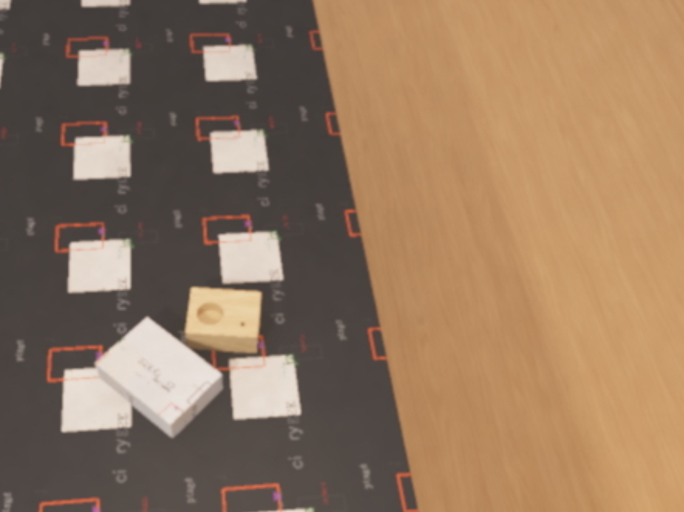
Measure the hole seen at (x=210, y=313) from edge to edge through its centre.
2.9cm
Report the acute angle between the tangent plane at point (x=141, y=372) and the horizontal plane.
0 deg
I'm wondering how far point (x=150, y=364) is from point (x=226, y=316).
9.7cm
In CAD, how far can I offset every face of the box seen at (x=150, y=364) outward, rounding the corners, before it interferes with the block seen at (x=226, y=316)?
1.2cm
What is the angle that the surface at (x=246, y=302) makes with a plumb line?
90 deg
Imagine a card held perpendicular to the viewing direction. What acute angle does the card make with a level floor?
39 deg
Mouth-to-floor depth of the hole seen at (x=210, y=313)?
1.5cm
